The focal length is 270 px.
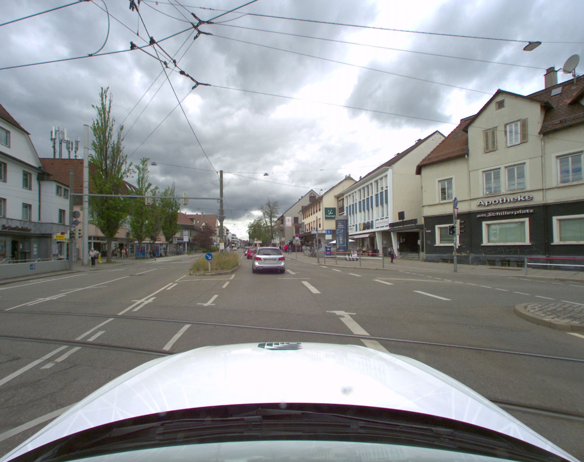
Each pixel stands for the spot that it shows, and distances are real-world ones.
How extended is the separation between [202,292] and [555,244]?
2221 centimetres

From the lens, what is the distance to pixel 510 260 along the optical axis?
20066 mm

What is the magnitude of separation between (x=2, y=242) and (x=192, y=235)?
178ft

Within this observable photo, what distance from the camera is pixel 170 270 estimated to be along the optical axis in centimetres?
1584

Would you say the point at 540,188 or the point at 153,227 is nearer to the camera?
the point at 540,188

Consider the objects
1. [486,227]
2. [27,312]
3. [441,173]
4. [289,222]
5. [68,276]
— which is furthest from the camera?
[289,222]

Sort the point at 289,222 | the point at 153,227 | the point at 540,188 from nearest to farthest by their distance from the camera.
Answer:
the point at 540,188
the point at 153,227
the point at 289,222

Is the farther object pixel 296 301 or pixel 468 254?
pixel 468 254

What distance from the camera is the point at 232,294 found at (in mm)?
7666

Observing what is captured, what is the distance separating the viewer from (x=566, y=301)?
6.48m

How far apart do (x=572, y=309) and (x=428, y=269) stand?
11708 mm

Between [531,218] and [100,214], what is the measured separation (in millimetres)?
37453

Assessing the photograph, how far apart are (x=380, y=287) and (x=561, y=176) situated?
17.8m

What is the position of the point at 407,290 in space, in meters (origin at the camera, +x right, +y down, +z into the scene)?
(3.59, 1.87, 8.55)

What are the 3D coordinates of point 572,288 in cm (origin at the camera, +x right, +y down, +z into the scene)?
(947, 196, 958)

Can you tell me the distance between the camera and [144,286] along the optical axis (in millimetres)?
9497

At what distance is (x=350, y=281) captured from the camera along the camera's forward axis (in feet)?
35.3

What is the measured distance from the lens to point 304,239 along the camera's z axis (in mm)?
59721

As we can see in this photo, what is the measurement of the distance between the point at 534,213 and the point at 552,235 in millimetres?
1678

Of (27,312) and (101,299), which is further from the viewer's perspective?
(101,299)

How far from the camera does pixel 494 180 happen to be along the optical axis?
23.7 m

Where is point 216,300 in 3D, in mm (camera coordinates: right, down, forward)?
(-2035, 1819, 6849)

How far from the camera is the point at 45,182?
25.2 m
